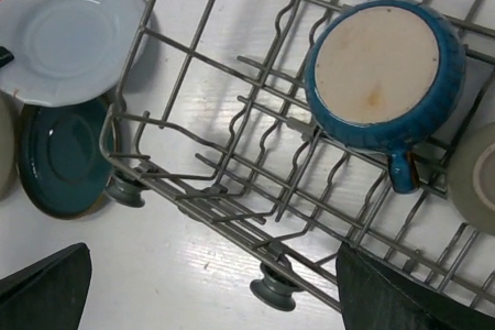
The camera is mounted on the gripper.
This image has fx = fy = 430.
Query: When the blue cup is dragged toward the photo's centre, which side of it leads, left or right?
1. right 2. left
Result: 2.
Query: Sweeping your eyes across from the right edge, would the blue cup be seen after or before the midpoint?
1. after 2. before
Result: 2.
